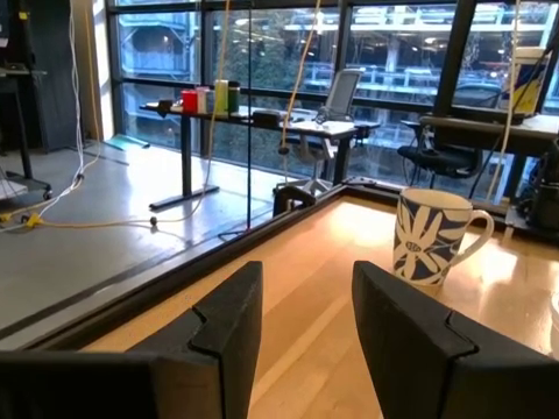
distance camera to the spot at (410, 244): 47.6cm.
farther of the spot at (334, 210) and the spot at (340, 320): The spot at (334, 210).
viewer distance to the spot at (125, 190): 318.5cm.
